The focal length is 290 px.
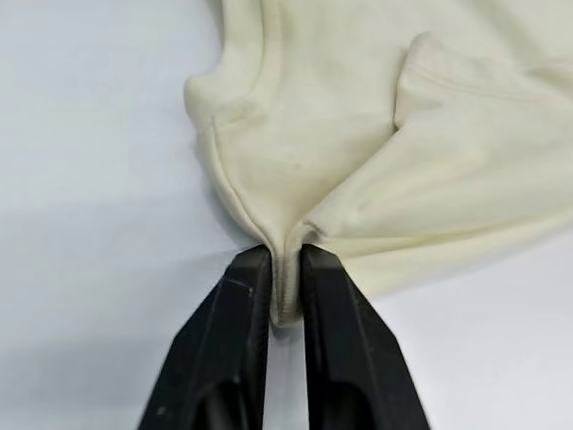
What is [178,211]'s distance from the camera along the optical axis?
0.102m

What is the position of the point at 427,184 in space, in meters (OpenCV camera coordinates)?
(0.052, -0.011, 0.106)

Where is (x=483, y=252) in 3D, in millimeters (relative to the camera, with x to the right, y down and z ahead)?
(74, 14, 107)

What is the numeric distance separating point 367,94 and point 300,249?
7.4 cm

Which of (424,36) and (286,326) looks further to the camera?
(424,36)

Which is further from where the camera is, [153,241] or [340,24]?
[340,24]

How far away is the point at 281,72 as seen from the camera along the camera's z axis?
0.123 metres

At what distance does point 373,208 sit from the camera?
0.098m

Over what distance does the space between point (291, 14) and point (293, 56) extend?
20mm

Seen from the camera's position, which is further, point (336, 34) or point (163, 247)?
point (336, 34)

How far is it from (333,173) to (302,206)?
0.018 m

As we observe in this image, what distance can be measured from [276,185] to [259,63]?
0.056m

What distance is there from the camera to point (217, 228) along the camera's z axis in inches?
3.95

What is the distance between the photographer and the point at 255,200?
0.097m

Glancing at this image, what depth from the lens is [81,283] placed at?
0.302 ft

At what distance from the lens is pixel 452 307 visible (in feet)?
0.332

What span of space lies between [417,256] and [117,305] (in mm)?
102

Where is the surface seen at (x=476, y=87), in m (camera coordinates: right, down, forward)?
(0.081, -0.054, 0.126)

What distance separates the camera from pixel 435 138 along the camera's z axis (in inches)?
4.36

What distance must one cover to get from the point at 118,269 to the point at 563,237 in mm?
168

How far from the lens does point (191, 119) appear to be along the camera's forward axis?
0.113 m
